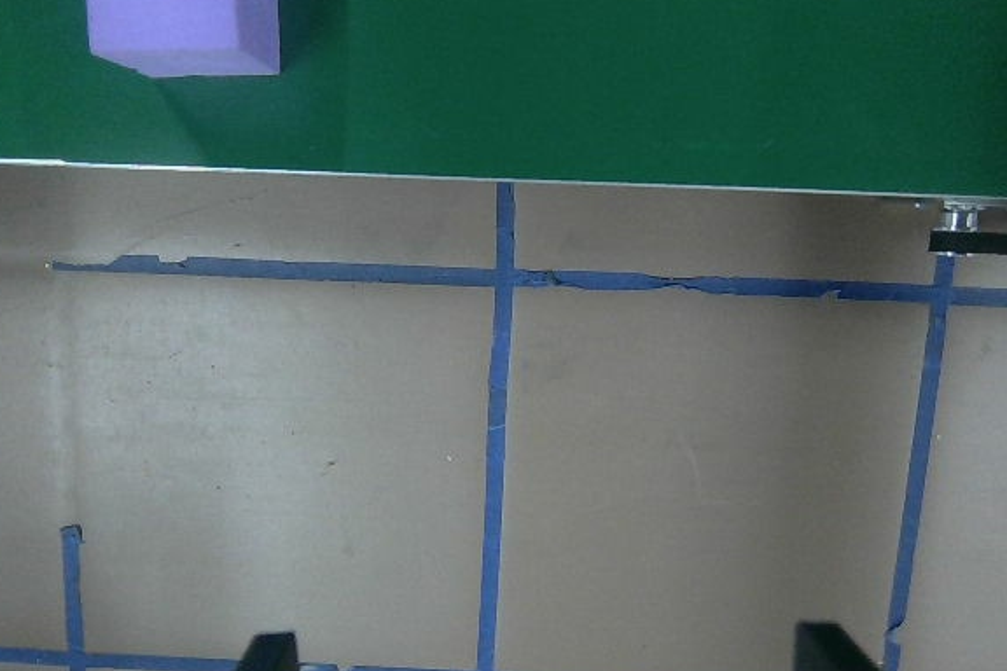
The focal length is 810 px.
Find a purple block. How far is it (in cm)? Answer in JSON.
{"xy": [184, 2], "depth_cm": 31.5}
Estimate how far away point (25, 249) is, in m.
0.45
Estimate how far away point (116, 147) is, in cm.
37.0
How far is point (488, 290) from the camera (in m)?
0.45
